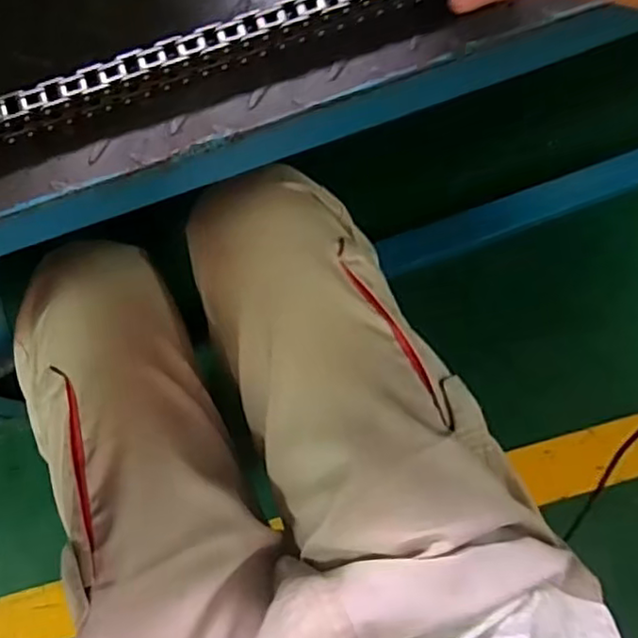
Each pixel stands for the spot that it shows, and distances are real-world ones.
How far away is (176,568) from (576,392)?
30.76 inches

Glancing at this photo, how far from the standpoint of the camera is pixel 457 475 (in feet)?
1.502

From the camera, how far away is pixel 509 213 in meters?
0.750

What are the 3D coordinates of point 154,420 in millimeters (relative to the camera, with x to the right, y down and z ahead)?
(-124, 76, 442)

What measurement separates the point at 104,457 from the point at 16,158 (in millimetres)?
232

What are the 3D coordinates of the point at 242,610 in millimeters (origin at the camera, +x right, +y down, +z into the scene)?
(-59, 213, 446)

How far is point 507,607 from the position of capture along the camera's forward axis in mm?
444

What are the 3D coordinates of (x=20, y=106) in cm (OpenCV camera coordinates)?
(-13.8, -9.6, 27.0)

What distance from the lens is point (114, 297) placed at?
44.1 centimetres

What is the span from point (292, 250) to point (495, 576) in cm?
26.5

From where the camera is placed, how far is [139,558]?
0.418m

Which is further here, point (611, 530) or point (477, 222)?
point (611, 530)

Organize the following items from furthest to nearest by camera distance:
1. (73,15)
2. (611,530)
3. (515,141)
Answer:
(611,530) → (515,141) → (73,15)

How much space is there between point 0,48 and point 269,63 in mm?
135

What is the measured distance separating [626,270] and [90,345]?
32.96 inches

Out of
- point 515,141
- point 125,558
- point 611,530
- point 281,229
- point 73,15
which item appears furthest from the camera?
point 611,530

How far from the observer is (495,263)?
3.556 feet

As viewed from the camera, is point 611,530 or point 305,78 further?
point 611,530

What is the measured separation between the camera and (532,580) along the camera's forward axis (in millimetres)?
467

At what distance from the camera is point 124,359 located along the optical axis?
0.436 meters

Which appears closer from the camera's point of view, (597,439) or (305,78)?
(305,78)

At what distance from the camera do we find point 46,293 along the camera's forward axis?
469 mm

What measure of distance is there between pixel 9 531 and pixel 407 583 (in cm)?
68.5
